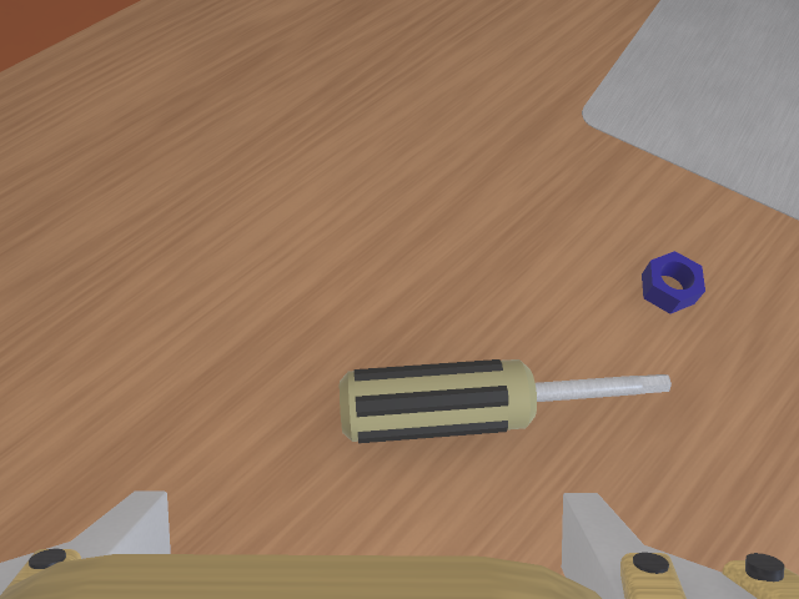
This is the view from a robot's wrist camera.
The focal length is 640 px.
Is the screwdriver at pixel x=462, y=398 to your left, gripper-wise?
no
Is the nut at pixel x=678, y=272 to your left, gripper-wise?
no
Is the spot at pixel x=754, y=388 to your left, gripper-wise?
no
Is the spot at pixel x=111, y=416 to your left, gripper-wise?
yes
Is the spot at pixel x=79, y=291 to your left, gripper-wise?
yes
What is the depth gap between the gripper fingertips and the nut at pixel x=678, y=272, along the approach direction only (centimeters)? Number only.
14
